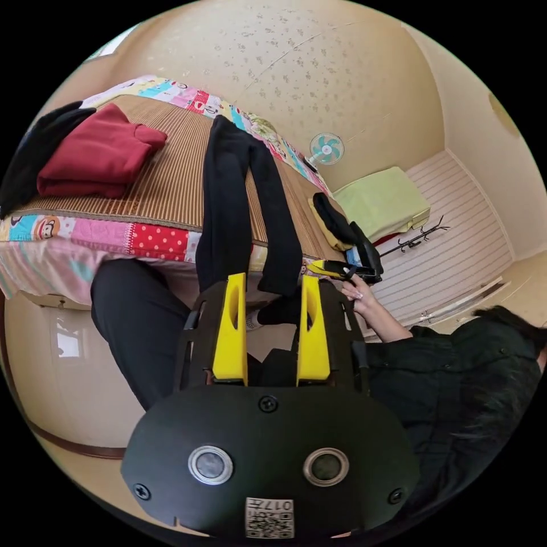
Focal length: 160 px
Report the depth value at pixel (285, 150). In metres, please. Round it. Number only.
1.21
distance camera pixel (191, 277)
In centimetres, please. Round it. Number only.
41
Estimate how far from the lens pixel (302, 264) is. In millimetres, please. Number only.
605
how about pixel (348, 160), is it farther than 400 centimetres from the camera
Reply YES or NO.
NO
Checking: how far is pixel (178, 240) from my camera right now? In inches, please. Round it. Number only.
13
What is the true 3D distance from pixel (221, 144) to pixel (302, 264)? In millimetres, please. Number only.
666
